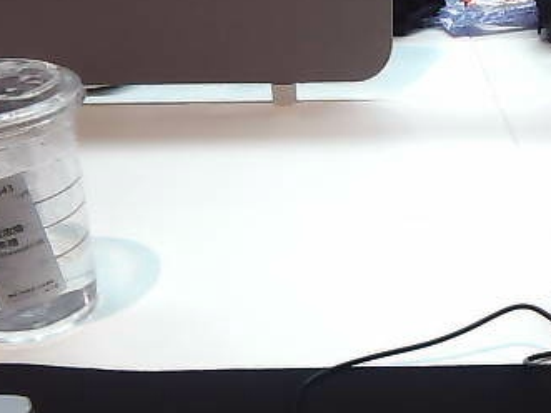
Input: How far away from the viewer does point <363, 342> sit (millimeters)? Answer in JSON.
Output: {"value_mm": 381}
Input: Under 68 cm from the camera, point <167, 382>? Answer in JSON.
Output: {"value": true}
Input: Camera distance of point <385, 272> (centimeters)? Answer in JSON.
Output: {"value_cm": 44.1}
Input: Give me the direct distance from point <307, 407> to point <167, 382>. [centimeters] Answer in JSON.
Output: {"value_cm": 6.8}
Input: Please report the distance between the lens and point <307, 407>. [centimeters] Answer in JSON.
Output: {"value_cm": 33.1}
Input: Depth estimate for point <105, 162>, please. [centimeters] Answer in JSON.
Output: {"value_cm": 63.0}
